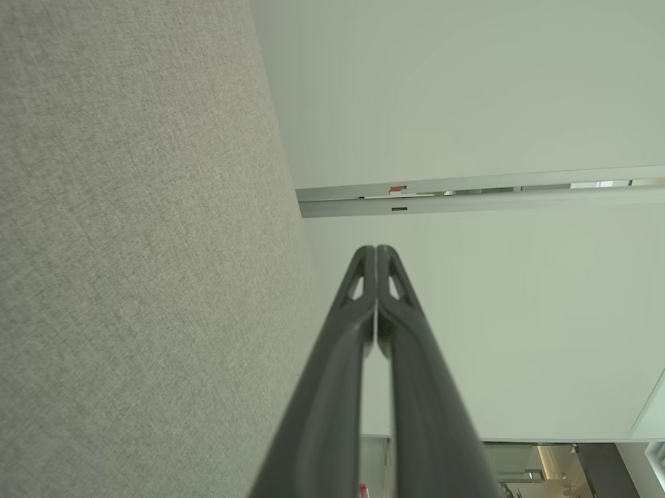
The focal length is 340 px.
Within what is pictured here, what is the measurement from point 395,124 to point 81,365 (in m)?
0.599

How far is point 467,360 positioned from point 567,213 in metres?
0.479

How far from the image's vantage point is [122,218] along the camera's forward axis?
0.183 m

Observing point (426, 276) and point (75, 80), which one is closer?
point (75, 80)

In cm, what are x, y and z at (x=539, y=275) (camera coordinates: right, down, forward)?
(48.0, 6.2, 73.4)

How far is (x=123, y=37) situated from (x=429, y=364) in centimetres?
22.5

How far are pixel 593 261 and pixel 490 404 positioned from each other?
21.30 inches

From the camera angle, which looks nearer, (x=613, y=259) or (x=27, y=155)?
(x=27, y=155)

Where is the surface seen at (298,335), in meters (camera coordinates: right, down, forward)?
(-0.039, 0.103, 0.410)

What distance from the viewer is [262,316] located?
32.5 cm

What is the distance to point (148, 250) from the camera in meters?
0.199

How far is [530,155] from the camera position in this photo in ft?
2.017

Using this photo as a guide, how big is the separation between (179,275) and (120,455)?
0.324ft

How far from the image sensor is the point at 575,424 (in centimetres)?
96.6

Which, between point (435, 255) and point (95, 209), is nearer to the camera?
point (95, 209)

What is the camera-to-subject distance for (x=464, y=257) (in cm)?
75.0

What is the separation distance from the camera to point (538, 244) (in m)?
0.695

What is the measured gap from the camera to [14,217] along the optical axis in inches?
5.38

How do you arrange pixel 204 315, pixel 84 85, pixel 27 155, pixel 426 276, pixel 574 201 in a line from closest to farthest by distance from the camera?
1. pixel 27 155
2. pixel 84 85
3. pixel 204 315
4. pixel 574 201
5. pixel 426 276

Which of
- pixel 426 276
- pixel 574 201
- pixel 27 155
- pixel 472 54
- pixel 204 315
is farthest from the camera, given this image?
pixel 426 276

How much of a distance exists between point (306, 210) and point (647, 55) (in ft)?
2.307

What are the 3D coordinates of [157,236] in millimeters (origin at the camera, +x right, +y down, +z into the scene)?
(-101, -8, 206)

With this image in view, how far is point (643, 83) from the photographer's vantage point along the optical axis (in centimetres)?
52.3
